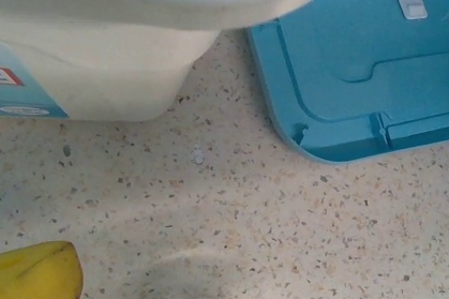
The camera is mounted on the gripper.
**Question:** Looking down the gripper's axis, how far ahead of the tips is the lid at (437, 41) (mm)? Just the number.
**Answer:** 212

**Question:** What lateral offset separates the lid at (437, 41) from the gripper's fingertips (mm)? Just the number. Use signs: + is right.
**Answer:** 103

